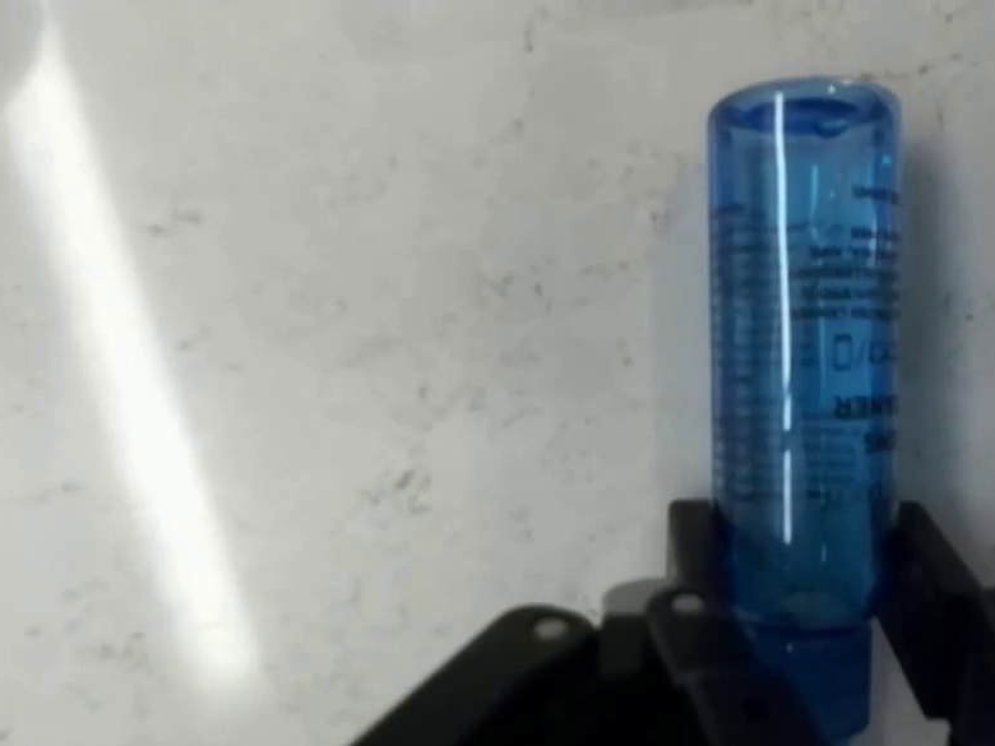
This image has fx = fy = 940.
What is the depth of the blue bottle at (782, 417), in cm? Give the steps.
Actual span ≈ 2.9 cm
Opposite edges: (711, 417), (893, 417)
Span in the image = 893 - 711 = 182 px
Distance = focal length × actual span / span in the image = 940 × 2.9 / 182 = 15.0 cm
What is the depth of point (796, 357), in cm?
14.6
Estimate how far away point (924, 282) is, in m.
0.176
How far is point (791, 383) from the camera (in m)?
0.147
